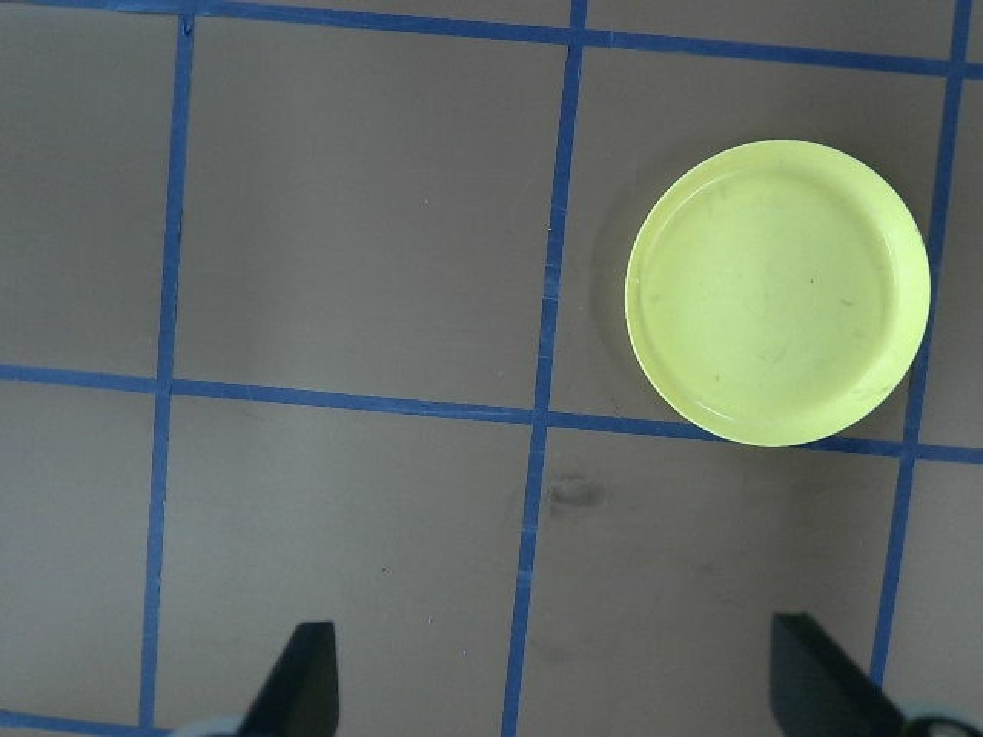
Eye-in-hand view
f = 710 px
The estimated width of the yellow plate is 7 in.
